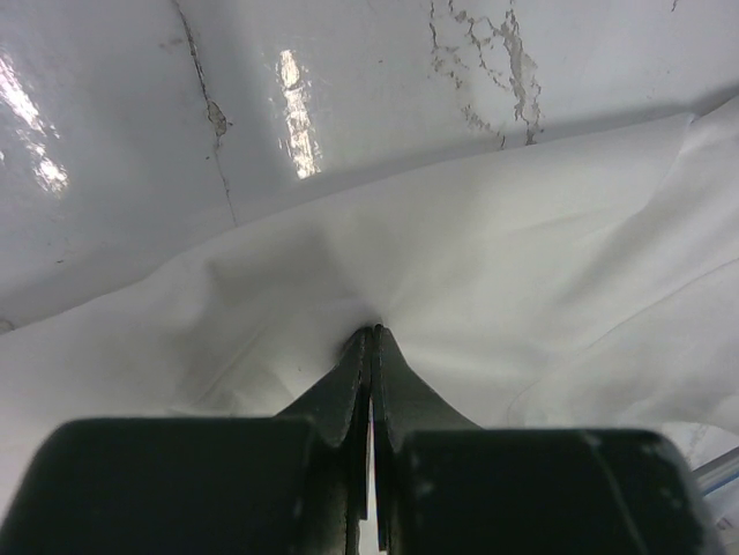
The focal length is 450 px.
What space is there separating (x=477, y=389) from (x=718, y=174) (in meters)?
0.12

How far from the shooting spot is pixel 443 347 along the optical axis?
164 millimetres

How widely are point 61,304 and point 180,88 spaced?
57 mm

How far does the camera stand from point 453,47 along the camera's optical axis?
106 millimetres

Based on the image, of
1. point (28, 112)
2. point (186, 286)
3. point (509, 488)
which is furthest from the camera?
point (186, 286)

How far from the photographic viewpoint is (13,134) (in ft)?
0.27

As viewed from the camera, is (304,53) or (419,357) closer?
(304,53)

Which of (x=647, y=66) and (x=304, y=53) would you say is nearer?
(x=304, y=53)

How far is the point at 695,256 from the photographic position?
7.53 inches

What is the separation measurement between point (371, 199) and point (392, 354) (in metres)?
0.04

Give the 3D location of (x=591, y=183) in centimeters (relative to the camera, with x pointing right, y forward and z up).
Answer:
(6.9, 14.4, 3.1)

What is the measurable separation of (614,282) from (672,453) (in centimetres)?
16.6

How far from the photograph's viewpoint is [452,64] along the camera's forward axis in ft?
0.35

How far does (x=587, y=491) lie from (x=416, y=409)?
0.05 meters

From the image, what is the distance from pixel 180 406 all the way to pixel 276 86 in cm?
9.3

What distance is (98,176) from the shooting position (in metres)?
0.09

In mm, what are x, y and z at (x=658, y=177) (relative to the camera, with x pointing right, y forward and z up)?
(98, 156, 35)

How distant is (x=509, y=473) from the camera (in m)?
0.03

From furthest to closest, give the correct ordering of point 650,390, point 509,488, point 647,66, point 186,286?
point 650,390 → point 647,66 → point 186,286 → point 509,488

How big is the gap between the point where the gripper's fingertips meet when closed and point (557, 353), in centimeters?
9.5

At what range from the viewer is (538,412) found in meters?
0.23

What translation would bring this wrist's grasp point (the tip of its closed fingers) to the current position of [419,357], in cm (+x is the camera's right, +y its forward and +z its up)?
(1.7, 1.3, -1.0)

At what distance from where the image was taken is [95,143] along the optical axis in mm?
88

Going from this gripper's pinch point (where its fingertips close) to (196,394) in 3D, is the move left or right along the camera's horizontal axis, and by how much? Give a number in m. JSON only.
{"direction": "left", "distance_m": 0.051}

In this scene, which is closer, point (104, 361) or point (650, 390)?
point (104, 361)

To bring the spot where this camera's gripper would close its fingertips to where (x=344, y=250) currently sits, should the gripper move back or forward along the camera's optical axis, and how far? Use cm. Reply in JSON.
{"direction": "back", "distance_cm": 2.5}

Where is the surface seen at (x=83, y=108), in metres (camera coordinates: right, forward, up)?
(-0.055, 0.084, 0.032)
